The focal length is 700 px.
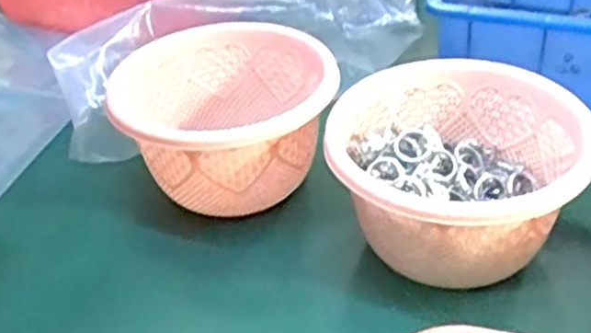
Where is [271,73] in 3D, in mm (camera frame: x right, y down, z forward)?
(-18, -70, 532)

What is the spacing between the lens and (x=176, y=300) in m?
0.428

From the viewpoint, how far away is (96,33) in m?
0.541

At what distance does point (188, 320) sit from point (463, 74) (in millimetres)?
233

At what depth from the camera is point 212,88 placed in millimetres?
544

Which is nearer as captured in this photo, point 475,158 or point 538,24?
point 475,158

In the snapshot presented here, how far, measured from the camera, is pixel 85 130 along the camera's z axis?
530 millimetres

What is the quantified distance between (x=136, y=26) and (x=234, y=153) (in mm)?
174

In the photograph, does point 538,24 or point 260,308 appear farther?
point 538,24

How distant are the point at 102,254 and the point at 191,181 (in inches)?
3.22

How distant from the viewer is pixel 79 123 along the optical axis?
0.527 metres

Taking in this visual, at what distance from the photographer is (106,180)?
20.85 inches

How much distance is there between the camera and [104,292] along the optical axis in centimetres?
44.1

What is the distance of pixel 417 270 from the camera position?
0.392m

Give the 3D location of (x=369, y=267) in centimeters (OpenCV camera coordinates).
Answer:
(4.7, 6.3, 43.8)

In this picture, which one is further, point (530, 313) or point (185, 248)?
point (185, 248)

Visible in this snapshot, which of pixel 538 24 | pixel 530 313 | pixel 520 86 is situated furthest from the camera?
pixel 538 24

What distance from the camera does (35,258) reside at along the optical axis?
46.9cm

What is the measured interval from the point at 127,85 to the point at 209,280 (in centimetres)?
15.4

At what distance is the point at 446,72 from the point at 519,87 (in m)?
0.048

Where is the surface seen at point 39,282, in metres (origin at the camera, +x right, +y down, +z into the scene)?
(-0.162, 0.073, 0.445)

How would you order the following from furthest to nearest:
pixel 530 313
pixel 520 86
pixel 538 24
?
1. pixel 538 24
2. pixel 520 86
3. pixel 530 313

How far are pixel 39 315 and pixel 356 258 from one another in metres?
0.196
